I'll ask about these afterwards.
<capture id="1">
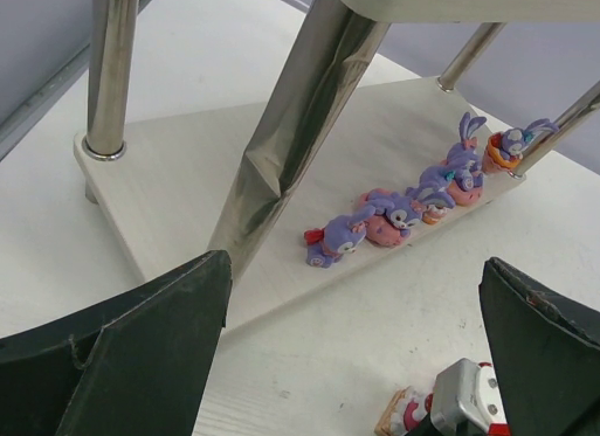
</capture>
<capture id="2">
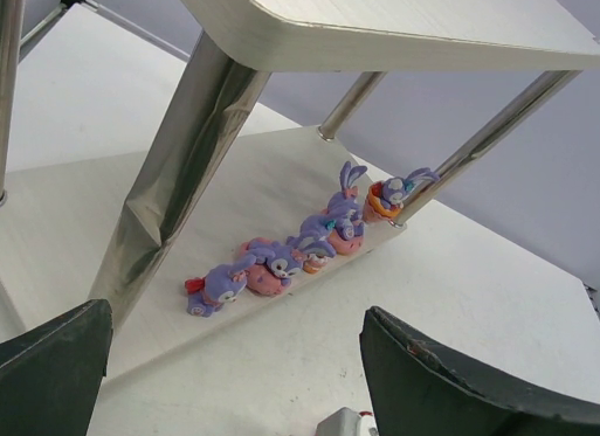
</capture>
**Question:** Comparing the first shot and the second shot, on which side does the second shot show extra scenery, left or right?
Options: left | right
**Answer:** right

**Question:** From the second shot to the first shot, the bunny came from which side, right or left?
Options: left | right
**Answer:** left

